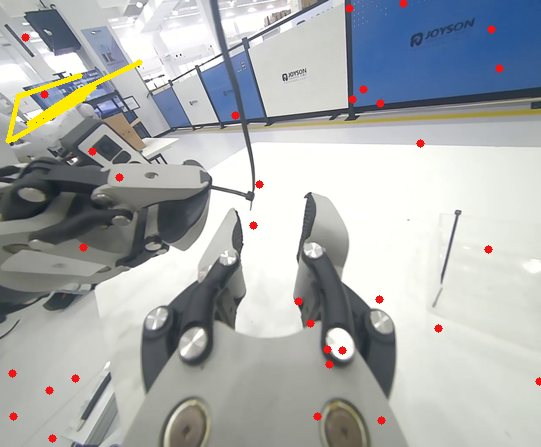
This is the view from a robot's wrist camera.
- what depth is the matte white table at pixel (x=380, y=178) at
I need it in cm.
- around 33.8 cm
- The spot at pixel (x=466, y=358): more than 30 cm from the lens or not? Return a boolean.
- false
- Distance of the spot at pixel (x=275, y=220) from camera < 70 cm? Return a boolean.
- true
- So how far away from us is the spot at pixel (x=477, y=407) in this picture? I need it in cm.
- around 12.7 cm
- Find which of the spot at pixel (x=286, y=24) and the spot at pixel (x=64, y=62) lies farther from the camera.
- the spot at pixel (x=64, y=62)
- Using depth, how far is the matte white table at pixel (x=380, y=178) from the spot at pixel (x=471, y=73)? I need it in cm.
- around 211.2 cm
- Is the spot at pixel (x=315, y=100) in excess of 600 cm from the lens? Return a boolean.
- false
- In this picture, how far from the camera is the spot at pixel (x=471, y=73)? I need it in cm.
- around 152.3 cm
